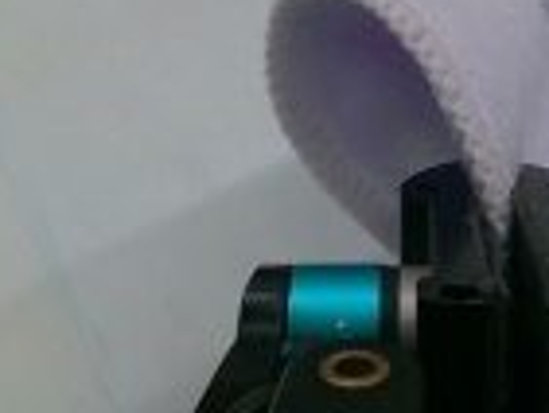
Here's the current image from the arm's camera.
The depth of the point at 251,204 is 19 cm.
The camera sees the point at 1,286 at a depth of 19 cm.
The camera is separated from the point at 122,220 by 19 cm.
